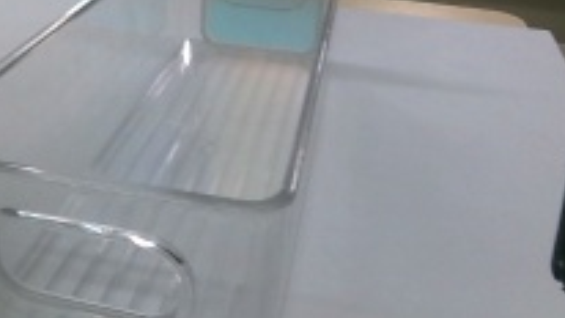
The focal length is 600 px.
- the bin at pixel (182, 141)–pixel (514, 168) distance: 15.6 cm
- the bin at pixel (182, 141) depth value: 28.5 cm
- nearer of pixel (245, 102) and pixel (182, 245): Pixel (182, 245)
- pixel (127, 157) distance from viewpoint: 27.0 cm
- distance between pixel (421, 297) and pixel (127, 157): 13.9 cm
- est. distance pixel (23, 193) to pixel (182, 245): 4.1 cm
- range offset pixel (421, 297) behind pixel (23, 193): 7.7 cm
